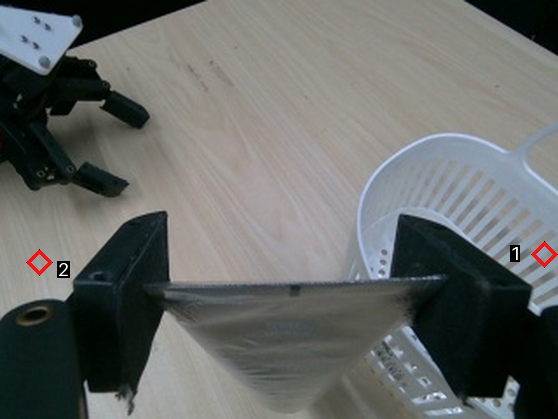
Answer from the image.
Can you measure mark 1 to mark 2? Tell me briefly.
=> Just about 0.344 metres.
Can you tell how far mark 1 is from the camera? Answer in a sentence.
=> It's roughly 0.224 metres from the lens.
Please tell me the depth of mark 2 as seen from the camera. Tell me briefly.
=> Depth: 0.286 metres.
